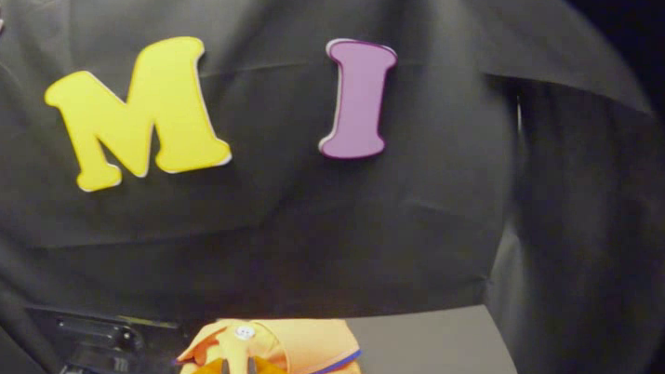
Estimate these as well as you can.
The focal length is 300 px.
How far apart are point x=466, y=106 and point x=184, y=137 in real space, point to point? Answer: 58.0 centimetres
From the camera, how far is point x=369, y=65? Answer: 55.5 centimetres
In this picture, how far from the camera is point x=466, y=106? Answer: 57.4 centimetres
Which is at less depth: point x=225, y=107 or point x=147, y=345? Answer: Point x=147, y=345
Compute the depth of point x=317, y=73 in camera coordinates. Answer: 54.4 centimetres
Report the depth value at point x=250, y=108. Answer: 53.7 centimetres
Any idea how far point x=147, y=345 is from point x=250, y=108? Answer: 50.3 centimetres
